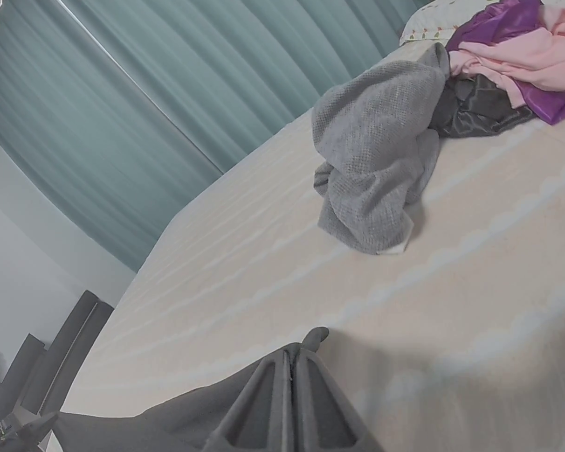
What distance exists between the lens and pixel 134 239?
6.872ft

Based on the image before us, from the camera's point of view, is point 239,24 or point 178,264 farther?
point 239,24

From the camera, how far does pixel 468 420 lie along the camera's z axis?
88 mm

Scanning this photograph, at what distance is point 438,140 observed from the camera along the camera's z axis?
0.258 m

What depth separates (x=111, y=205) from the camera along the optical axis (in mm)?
1860

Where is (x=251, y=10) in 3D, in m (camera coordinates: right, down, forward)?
(-0.171, -1.171, 1.042)

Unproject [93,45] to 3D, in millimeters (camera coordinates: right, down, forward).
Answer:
(-1254, -1194, 1107)

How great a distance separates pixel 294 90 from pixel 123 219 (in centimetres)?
179.9

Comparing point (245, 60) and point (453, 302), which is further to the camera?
point (245, 60)

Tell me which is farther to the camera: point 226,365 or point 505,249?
point 226,365

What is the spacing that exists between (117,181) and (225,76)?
122.4 centimetres

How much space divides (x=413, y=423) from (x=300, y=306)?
0.149 metres

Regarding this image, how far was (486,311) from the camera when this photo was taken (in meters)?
0.122

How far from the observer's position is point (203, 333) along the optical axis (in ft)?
1.035

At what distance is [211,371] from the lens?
0.249 meters

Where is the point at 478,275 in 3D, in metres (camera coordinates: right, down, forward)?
(0.141, 0.035, 0.141)

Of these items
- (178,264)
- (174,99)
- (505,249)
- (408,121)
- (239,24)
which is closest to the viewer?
(505,249)

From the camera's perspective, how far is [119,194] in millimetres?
1793

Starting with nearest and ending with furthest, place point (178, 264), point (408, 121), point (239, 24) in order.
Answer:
point (408, 121) < point (178, 264) < point (239, 24)

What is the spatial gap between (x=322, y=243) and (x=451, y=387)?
0.660 ft

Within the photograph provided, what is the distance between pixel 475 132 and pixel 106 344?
101.1 centimetres

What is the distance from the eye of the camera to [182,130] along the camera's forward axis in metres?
1.463

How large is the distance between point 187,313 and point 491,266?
0.426 meters
